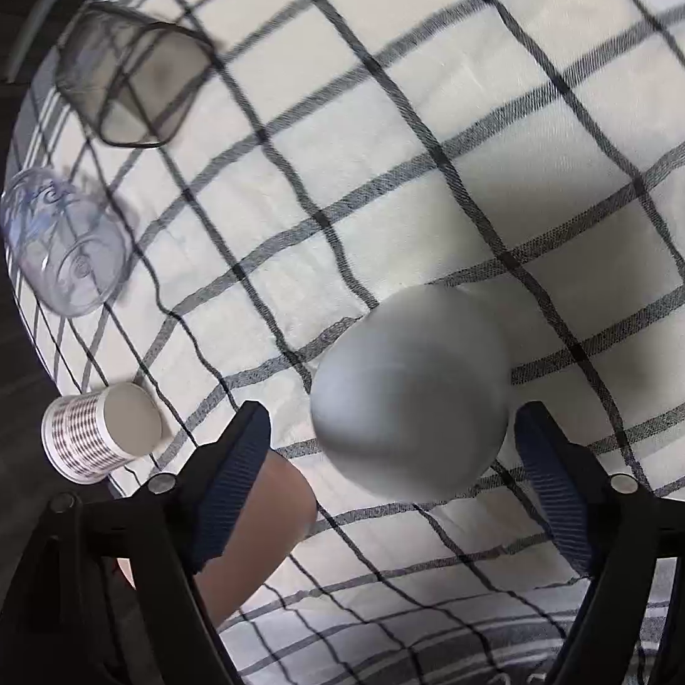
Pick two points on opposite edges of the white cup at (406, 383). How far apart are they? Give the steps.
Real size: about 5.9 cm
Edges: (359, 321), (478, 477)
Size in the image = sqrt((478 - 359)^2 + (477 - 321)^2) = 196 px
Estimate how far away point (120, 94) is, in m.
0.176
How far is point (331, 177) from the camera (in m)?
0.157
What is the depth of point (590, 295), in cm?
14.0
